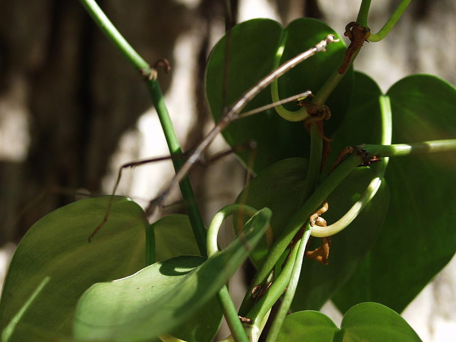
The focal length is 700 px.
Who's farther from the camera here, the walking stick insect or the glossy green leaf at (256, 67)? Answer in a sentence.

In this photo, of the walking stick insect and the glossy green leaf at (256, 67), the more distant one is the glossy green leaf.

Would you say the spot at (313, 110) sits under 100 mm away from the camera?

No

How far does the camera sit from the thick green stem at (300, 223)? Answer in a sentence.

The thick green stem at (300, 223) sits 201 mm from the camera.

Give the depth of the spot at (428, 166) relative to the camera. Answer in a sentence.

The range from the camera to the spot at (428, 166) is 237 mm.

